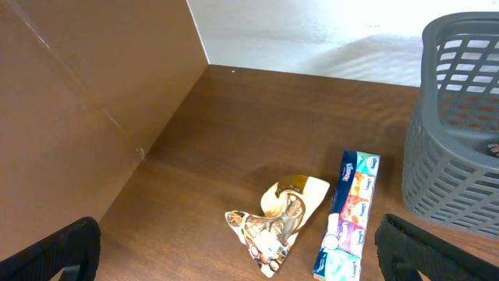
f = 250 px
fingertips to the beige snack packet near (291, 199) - 440 mm
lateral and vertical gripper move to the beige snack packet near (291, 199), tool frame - 85 mm to the right, then 263 mm down
